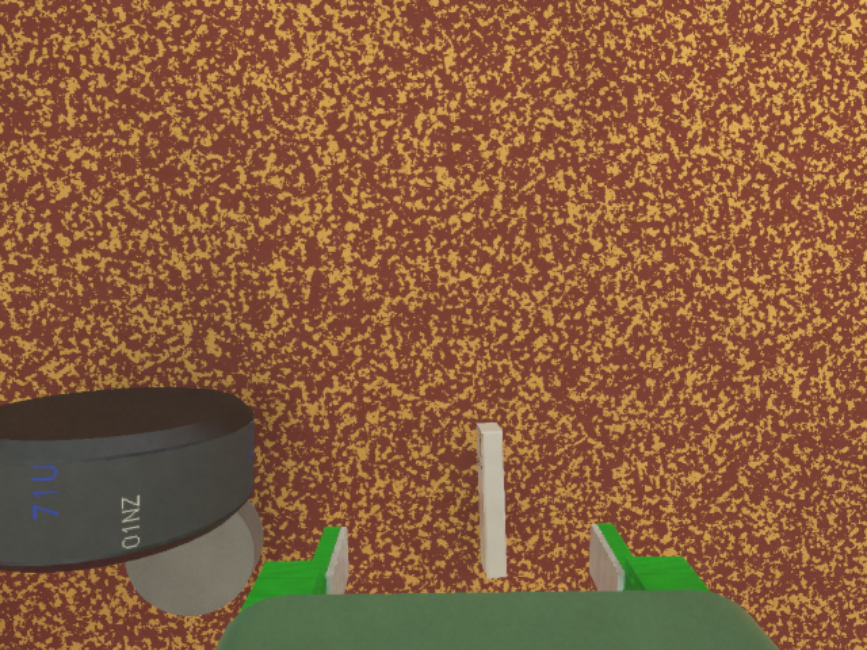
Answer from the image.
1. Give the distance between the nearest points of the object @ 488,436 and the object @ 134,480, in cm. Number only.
8.6
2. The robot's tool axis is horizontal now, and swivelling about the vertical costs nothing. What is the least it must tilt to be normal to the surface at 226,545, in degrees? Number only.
90
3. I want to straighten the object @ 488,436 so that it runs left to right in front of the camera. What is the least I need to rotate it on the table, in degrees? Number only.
88
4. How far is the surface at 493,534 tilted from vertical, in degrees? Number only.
88
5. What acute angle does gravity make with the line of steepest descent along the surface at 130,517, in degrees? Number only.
61
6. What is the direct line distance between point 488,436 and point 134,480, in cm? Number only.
12.3
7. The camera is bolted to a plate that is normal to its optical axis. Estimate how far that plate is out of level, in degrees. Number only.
5
